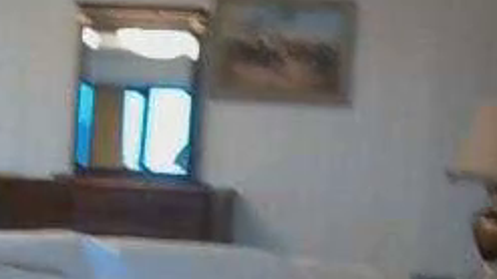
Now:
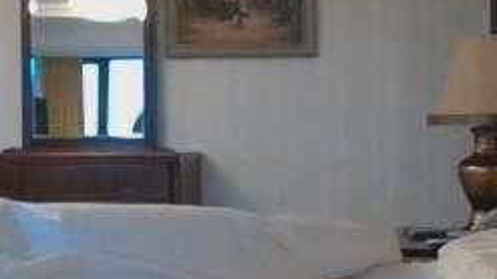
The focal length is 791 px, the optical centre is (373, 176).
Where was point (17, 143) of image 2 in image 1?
[66, 169]
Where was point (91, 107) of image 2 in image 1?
[132, 136]
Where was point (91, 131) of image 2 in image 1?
[132, 160]
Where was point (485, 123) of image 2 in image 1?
out of view
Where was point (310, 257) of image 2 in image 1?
out of view
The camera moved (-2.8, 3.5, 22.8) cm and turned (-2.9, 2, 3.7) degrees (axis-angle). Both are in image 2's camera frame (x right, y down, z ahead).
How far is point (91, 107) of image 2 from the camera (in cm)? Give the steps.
Same point in image 1: (132, 136)
Lens distortion: small
Without the rotation = (132, 136) rotated by (2.9, -2, -3.7) degrees = (97, 112)
Shift in x = 97 - 91 = 6 px, too small to triangulate
Depth by eye ≈ 414.9 cm
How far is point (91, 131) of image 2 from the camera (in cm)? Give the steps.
Same point in image 1: (132, 160)
Lens distortion: small
Without the rotation = (132, 160) rotated by (2.9, -2, -3.7) degrees = (99, 136)
Shift in x = 99 - 91 = 8 px, too small to triangulate
Depth by eye ≈ 415.5 cm
